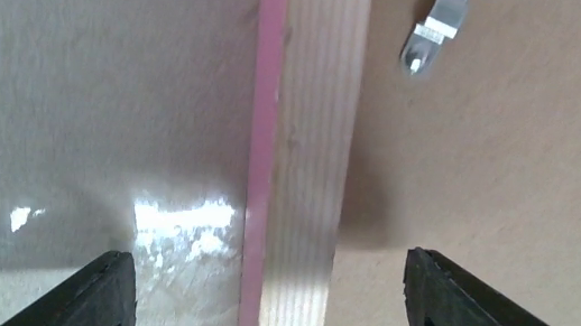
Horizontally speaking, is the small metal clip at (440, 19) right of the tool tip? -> Yes
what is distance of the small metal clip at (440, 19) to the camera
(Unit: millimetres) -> Roughly 98 millimetres.
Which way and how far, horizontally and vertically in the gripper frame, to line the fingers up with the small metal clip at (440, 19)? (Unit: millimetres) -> 38 millimetres to the right; 50 millimetres up.
